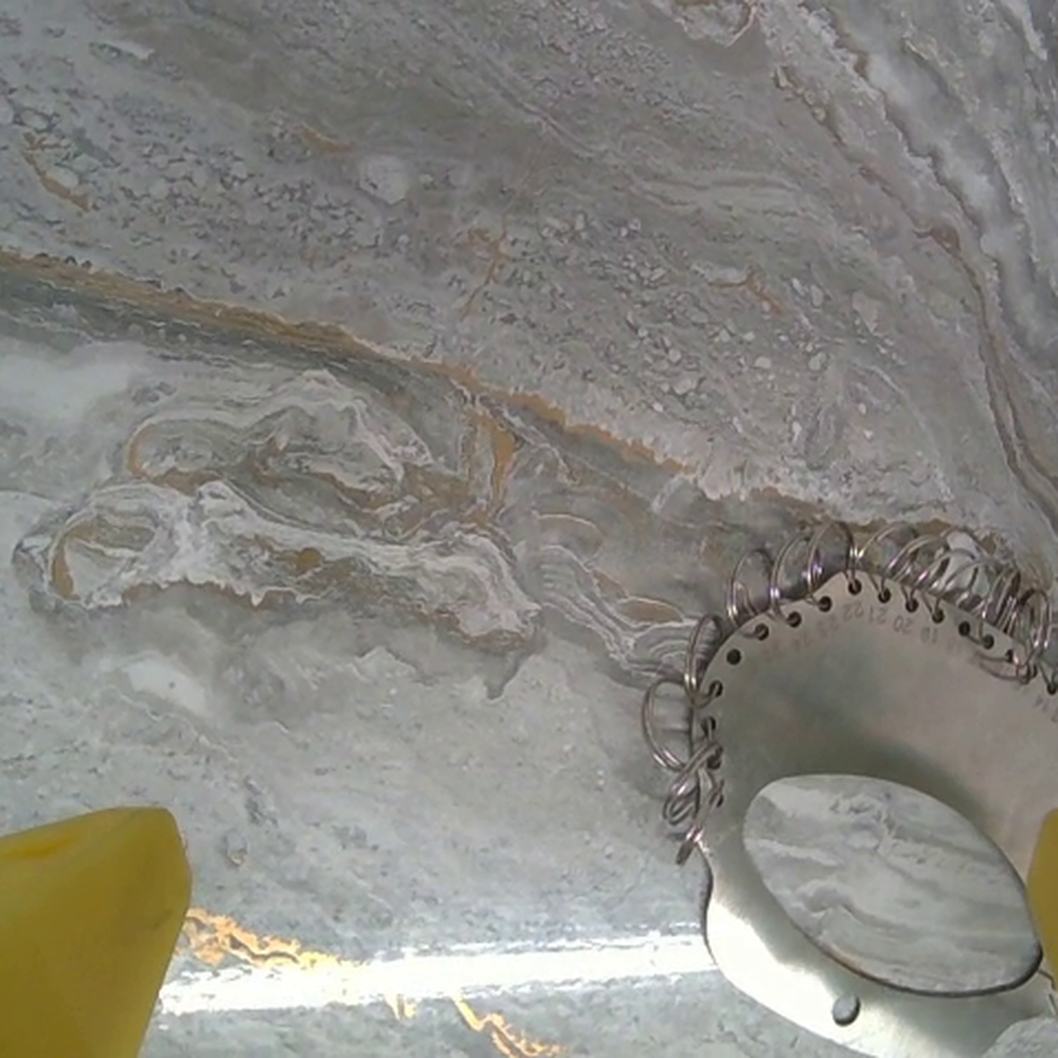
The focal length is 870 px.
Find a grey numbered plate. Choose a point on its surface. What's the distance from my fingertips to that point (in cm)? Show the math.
Where the fingertips would meet: pixel (606, 857), depth ≈ 9.3 cm
Grey numbered plate: pixel (864, 685), depth ≈ 23.2 cm
Forward = object depth - fingertip depth = 23.2 - 9.3 = 13.9 cm
Right of the fingertips ≈ 7.1 cm
Down from the fingertips ≈ 0.6 cm
Distance = √(forward² + right² + down²) = √(13.9² + 7.1² + 0.6²) = 15.6 cm
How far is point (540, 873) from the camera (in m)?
0.203
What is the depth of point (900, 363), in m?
0.233
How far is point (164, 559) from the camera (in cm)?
17.5
